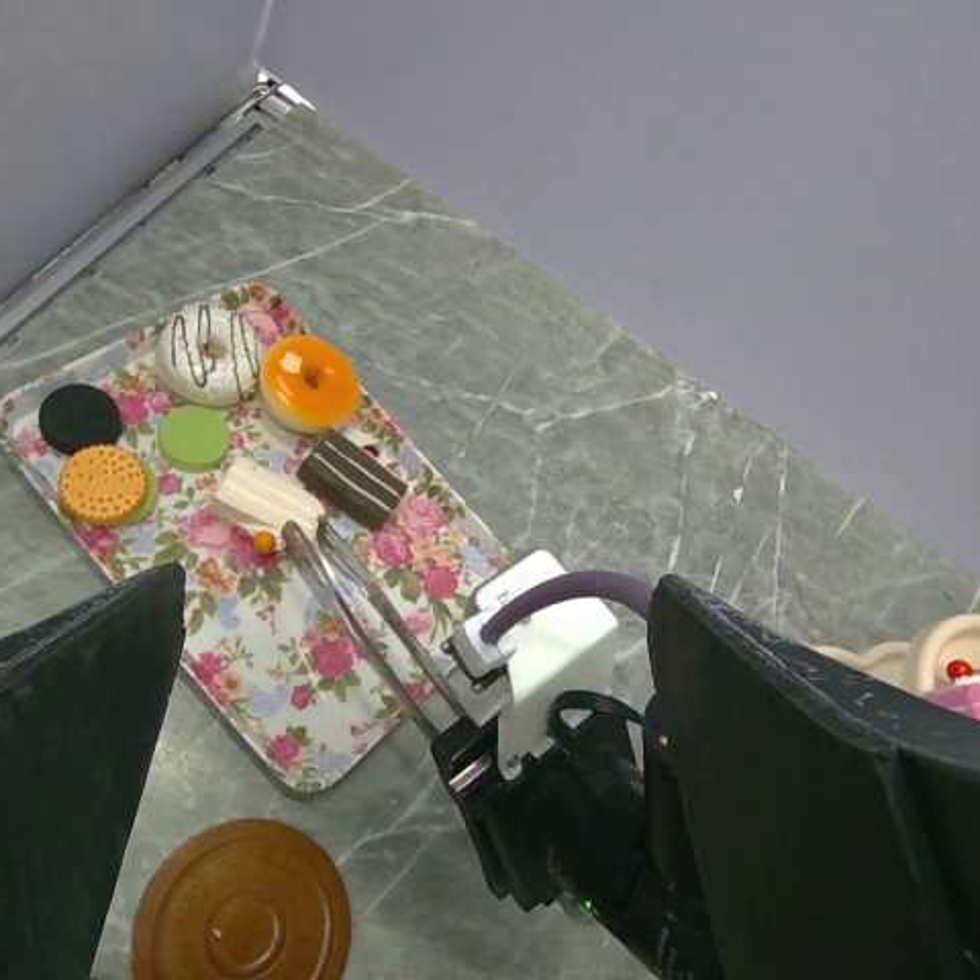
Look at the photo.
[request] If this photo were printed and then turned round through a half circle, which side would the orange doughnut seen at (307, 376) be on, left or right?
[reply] right
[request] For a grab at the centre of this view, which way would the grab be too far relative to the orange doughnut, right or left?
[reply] right
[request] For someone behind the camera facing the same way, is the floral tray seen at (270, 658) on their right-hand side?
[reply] no
